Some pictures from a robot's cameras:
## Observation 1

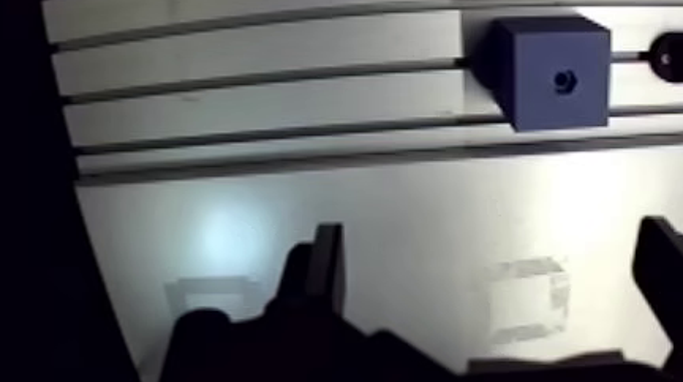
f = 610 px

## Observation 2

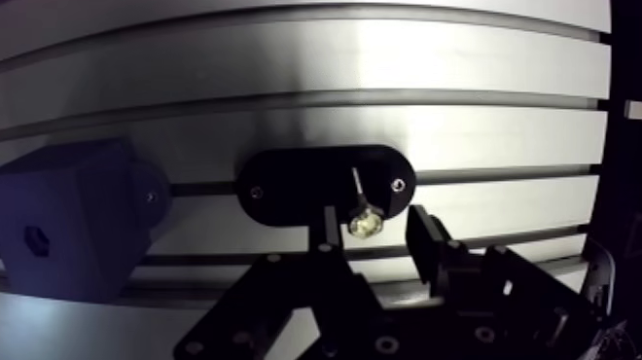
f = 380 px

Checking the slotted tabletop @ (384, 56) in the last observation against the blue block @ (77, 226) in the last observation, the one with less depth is the blue block.
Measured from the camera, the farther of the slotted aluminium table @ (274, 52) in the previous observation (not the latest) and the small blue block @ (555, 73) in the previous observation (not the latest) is the slotted aluminium table.
